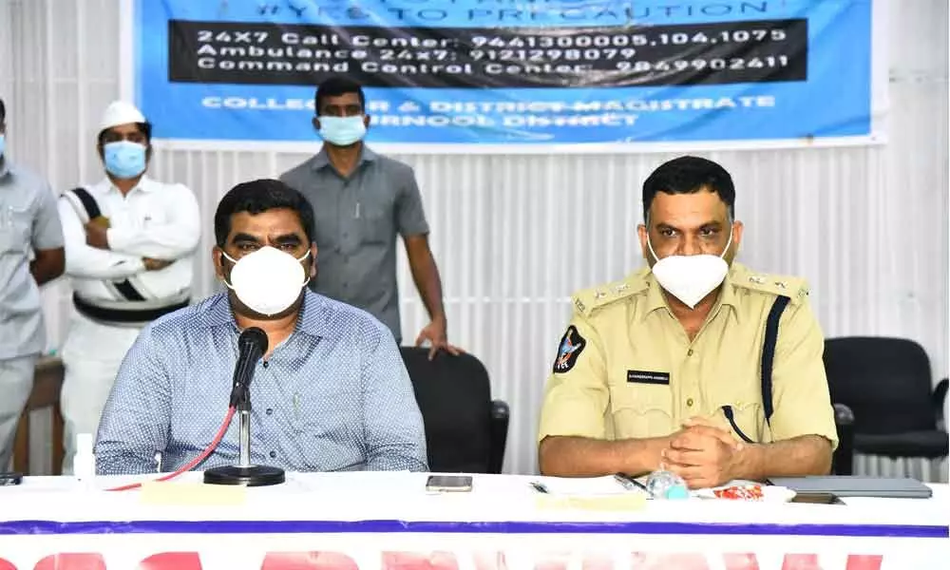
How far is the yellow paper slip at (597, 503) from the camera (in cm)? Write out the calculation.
Edge pixels: (535, 502), (646, 502)
Real size: about 16.5 cm
Size in pixels = 646 - 535 = 111 px
Focal length: about 1230 px
Depth = focal length * real size / size in pixels = 1230 * 16.5 / 111 = 182.8 cm
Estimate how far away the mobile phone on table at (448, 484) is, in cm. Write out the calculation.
Edge pixels: (425, 483), (473, 483)
Real size: about 7.8 cm
Size in pixels = 473 - 425 = 48 px
Depth = focal length * real size / size in pixels = 1230 * 7.8 / 48 = 199.9 cm
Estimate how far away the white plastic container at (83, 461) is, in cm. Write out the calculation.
Edge pixels: (84, 433), (84, 487)
Real size: about 9.2 cm
Size in pixels = 487 - 433 = 54 px
Depth = focal length * real size / size in pixels = 1230 * 9.2 / 54 = 209.6 cm
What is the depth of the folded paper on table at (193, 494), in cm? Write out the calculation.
Edge pixels: (140, 492), (246, 492)
Real size: about 15.8 cm
Size in pixels = 246 - 140 = 106 px
Depth = focal length * real size / size in pixels = 1230 * 15.8 / 106 = 183.3 cm
